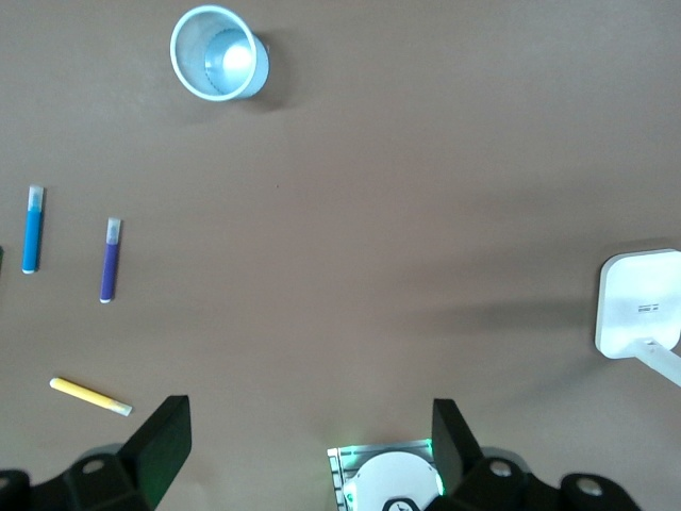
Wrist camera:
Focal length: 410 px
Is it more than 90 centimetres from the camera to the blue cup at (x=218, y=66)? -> No.
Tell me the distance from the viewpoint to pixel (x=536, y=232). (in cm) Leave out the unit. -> 58.6
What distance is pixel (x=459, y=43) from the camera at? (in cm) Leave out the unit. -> 50.8
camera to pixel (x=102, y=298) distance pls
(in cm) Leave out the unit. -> 61.2
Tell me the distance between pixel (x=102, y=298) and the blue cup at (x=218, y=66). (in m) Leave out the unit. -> 0.377
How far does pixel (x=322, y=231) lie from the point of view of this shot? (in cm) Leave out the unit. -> 58.8
